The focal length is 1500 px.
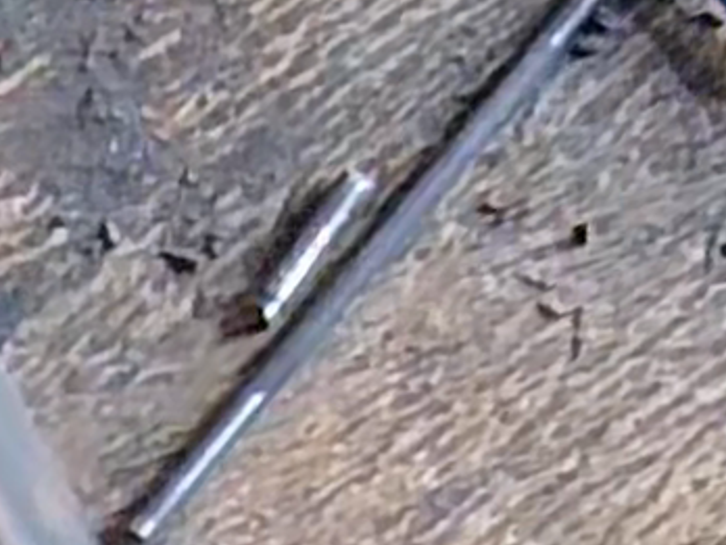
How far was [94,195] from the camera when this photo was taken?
0.579 meters

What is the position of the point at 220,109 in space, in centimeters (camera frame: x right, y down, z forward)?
(-5.5, -6.3, 58.2)

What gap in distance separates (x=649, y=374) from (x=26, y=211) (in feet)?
0.800

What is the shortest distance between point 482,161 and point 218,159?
10.1 centimetres

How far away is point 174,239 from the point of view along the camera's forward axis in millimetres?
573

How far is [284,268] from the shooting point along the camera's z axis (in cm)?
55.8

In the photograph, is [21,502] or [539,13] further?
[539,13]

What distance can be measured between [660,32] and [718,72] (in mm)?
27

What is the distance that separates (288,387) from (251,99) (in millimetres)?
114

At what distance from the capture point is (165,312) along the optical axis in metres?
0.567

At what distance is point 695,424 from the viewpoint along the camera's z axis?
21.34 inches

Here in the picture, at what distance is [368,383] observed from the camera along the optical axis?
1.820 ft

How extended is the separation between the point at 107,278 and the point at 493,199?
5.84 inches

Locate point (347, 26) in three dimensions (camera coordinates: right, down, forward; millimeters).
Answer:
(-6, -96, 585)

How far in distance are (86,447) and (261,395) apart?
0.067 m

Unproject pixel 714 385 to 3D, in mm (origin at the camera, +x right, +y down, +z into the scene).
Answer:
(129, 42, 544)

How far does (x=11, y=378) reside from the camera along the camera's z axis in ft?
1.863

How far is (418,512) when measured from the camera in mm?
544

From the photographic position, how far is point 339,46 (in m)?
0.584

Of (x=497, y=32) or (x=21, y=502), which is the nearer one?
(x=21, y=502)
